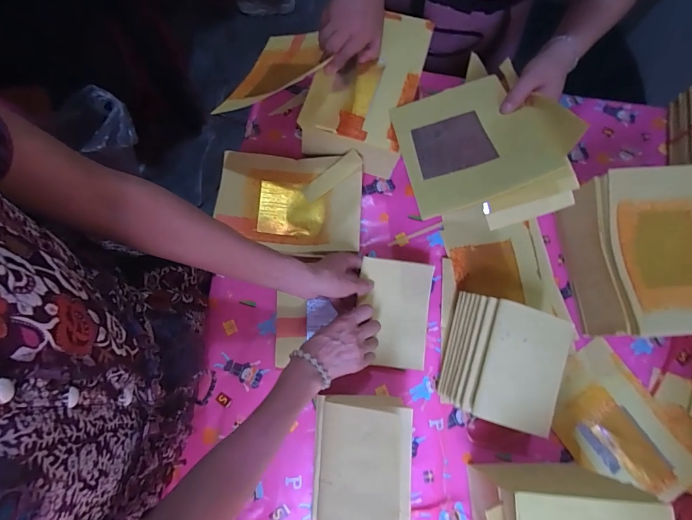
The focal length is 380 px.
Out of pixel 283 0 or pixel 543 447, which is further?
pixel 283 0

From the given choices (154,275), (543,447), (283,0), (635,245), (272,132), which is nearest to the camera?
(154,275)

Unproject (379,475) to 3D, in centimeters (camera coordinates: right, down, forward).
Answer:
(4.0, 25.7, 45.0)

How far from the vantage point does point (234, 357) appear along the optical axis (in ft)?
1.911

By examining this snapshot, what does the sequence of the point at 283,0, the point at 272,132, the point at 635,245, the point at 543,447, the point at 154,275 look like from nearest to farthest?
the point at 154,275 < the point at 635,245 < the point at 543,447 < the point at 272,132 < the point at 283,0

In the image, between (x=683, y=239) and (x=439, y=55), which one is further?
(x=439, y=55)

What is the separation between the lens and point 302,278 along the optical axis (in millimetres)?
474

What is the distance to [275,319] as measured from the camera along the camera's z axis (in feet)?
1.948

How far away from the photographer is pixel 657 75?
3.817 ft

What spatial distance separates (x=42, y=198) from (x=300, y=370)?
1.024 ft

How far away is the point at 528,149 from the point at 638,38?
3.662 ft

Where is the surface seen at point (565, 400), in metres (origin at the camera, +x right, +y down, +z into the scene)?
(0.338, 0.216, 0.580)

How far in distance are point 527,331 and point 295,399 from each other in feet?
1.037

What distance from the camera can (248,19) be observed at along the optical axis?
1.636 meters

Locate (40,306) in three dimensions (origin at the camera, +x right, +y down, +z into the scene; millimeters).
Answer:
(-173, 27, 214)

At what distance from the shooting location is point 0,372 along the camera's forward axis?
20.1 cm

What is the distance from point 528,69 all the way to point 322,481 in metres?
0.580

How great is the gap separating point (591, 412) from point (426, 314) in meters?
0.299

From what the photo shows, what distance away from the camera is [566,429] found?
1.886 ft

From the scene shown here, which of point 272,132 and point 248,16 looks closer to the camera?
point 272,132

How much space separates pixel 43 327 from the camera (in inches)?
8.45

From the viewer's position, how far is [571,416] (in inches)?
22.75

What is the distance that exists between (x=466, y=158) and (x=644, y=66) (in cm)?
115.4
